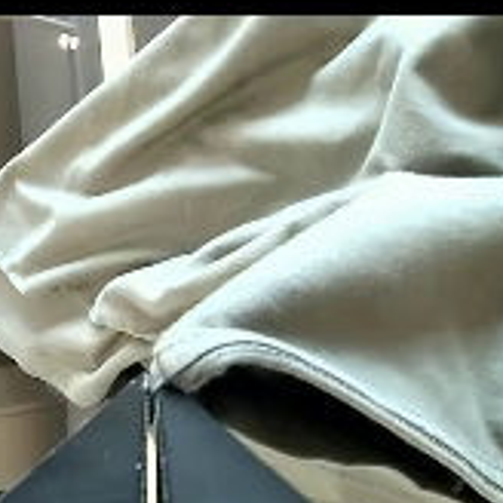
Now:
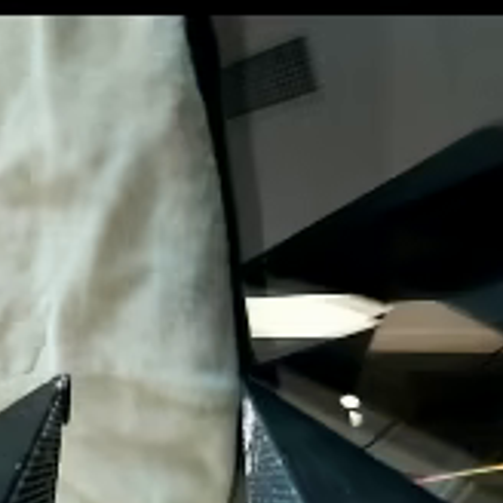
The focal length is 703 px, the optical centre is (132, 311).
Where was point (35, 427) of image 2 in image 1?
on the gripper
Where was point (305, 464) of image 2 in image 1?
on the gripper
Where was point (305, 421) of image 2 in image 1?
on the gripper
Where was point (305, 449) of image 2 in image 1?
on the gripper
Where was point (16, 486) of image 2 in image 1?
on the gripper
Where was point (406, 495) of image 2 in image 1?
on the gripper
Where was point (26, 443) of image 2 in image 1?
on the gripper
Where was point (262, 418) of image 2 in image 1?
on the gripper
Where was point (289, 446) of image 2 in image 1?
on the gripper
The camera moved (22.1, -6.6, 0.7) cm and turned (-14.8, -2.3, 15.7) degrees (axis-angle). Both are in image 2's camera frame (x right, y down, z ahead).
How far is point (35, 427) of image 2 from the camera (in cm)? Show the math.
Same point in image 1: it moves with the camera, so can't triangulate
Estimated depth ≈ 13.4 cm
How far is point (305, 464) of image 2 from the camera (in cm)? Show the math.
Same point in image 1: it moves with the camera, so can't triangulate
Estimated depth ≈ 12.0 cm
